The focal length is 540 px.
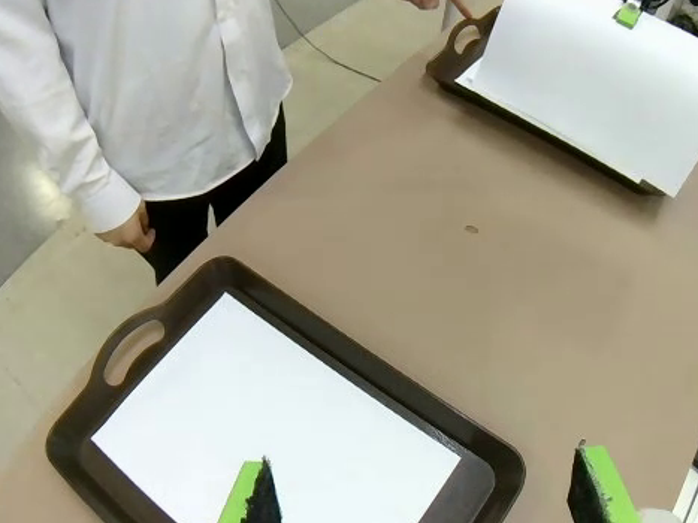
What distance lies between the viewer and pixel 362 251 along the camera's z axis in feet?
2.003

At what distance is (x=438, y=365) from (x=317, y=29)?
7.224 ft

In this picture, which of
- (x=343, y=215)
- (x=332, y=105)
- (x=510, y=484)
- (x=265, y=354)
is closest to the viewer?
(x=510, y=484)

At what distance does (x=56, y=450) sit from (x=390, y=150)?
53.3cm

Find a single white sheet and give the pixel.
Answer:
(275,446)

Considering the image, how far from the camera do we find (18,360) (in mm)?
1421

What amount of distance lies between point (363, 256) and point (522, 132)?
12.52 inches

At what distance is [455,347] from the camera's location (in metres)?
0.549

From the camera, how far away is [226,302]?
0.566 metres

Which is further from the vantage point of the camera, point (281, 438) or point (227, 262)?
point (227, 262)

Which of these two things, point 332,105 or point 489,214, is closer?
point 489,214

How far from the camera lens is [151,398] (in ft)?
1.654

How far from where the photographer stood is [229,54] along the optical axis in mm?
673

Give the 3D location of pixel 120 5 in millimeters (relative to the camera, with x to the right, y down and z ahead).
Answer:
(-263, -292, 531)

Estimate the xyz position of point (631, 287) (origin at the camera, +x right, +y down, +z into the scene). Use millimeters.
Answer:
(344, 29, 598)

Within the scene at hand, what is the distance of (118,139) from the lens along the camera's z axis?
652 mm

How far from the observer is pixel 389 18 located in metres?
2.454

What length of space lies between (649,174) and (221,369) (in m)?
0.554
